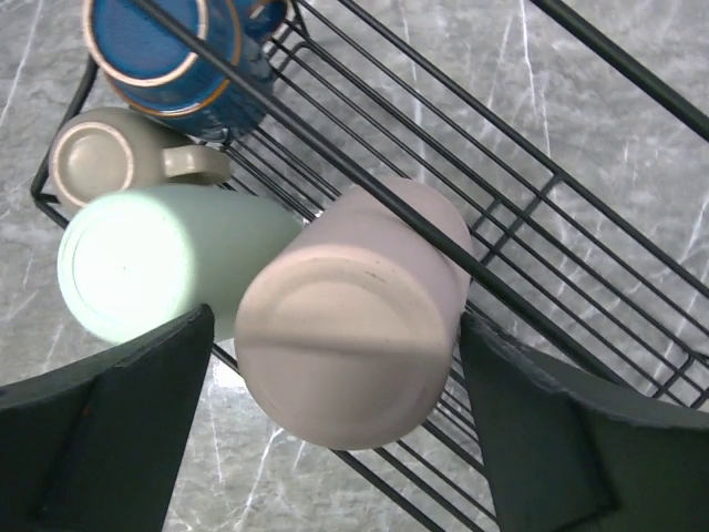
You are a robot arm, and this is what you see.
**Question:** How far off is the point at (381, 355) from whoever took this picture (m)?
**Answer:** ~0.115 m

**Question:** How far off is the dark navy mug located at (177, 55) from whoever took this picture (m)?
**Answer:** ~0.167 m

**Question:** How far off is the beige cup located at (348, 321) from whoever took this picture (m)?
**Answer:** ~0.114 m

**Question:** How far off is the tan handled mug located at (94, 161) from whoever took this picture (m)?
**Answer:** ~0.200 m

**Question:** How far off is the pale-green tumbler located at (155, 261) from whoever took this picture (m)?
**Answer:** ~0.143 m

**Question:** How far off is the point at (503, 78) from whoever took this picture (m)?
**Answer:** ~0.370 m

